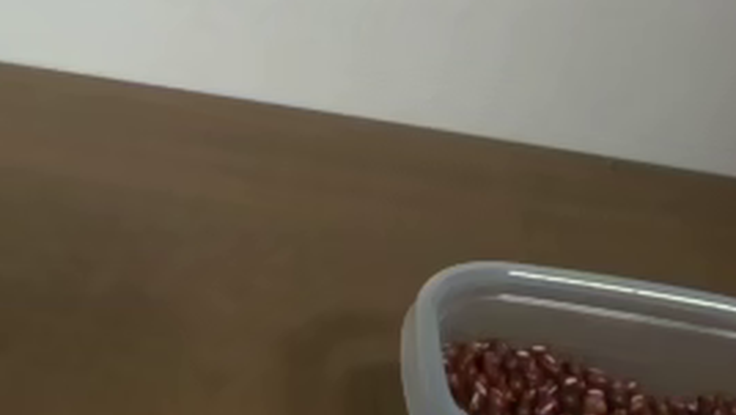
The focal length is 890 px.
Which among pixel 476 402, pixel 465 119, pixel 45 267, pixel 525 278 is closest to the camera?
pixel 476 402

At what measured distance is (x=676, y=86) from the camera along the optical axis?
639mm

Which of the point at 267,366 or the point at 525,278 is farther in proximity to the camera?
the point at 267,366

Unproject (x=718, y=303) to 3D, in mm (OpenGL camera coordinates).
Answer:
(122, -34, -357)

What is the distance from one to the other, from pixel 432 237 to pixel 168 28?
0.783ft

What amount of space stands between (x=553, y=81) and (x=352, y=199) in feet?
0.60

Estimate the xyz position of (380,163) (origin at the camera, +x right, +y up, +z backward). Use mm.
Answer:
(5, 28, -583)

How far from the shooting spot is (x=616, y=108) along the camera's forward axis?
646mm

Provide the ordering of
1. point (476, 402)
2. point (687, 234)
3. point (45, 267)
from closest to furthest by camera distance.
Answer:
point (476, 402) → point (45, 267) → point (687, 234)

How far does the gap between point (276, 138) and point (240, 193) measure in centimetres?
8.1

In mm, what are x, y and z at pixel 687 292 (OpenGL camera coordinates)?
(112, -31, -358)

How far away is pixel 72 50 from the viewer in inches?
24.02

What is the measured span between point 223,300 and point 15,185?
0.15 metres

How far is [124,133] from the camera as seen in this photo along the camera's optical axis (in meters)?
0.55

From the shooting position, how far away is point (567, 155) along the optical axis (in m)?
0.65

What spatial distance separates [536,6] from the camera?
0.61 metres

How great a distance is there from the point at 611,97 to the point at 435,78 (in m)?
0.12

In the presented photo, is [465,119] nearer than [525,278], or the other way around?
[525,278]

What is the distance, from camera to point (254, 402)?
364 mm

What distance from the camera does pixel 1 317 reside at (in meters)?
0.37

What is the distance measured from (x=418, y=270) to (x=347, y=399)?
118 mm

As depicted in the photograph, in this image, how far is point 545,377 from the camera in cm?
34.1
